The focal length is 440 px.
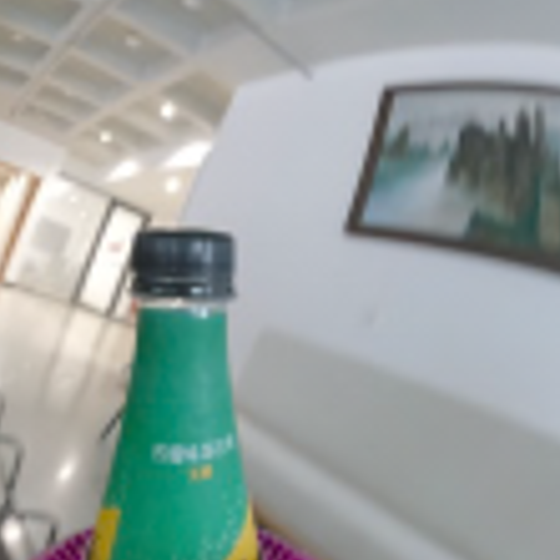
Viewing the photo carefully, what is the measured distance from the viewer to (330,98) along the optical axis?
311.0cm

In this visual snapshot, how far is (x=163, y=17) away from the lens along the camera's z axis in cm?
345.2

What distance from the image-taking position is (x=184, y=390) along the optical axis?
4.02 inches

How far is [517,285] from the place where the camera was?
177.3cm

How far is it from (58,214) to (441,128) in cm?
604.5

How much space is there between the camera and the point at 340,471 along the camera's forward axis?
5.619ft

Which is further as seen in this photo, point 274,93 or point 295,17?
point 274,93

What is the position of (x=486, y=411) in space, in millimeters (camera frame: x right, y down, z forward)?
(785, 426, 1442)

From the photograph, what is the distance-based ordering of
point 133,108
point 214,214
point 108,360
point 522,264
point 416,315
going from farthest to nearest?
point 133,108 → point 108,360 → point 214,214 → point 416,315 → point 522,264

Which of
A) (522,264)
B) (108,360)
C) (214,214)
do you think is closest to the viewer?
(522,264)

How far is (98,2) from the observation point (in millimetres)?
3013

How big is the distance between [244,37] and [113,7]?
114.6 centimetres

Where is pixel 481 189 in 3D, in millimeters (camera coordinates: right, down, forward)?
(1046, -494, 2041)

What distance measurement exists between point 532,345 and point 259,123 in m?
2.799

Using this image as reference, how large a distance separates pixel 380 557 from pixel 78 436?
1.802 m

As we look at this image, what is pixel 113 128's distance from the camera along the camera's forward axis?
246.00 inches

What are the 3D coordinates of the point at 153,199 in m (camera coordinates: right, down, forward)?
(-2.052, -1.410, 7.187)

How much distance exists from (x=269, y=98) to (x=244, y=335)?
2.160m

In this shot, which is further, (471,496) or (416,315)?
(416,315)

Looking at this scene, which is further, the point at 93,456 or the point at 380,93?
the point at 380,93

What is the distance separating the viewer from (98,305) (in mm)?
6986

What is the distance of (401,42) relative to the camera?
2749mm

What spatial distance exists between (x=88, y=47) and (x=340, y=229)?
3.518m
